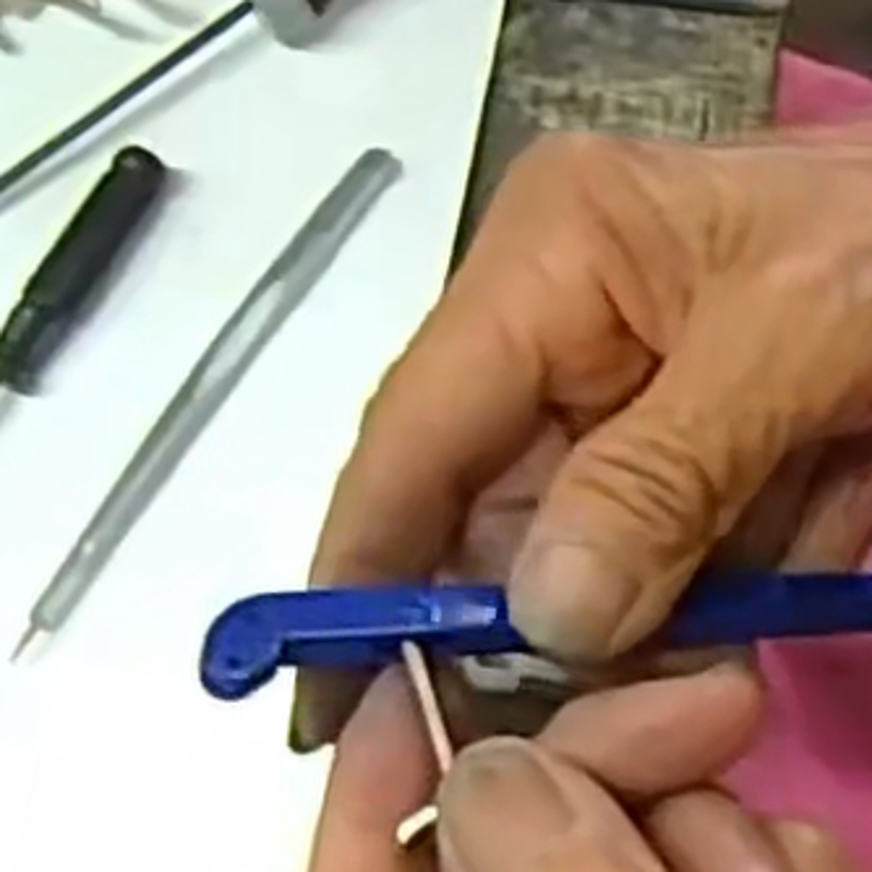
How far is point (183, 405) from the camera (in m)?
0.291
